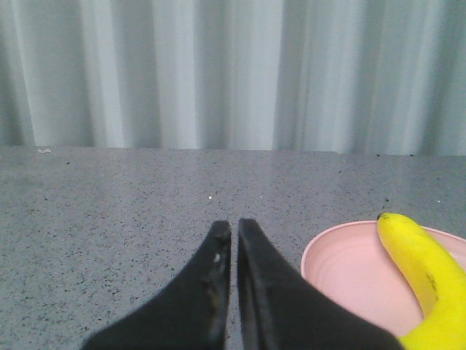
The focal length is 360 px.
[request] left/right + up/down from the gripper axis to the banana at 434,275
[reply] The in-plane displacement from the gripper axis to the banana at 434,275 amounts to 6.4 inches to the right and 4.6 inches down.
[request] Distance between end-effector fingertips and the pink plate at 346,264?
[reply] It measures 11.1 inches.
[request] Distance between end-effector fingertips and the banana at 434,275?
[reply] It measures 9.6 inches.
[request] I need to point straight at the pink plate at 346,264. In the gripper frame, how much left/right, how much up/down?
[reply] You'd move 4.6 inches to the right and 6.1 inches down.
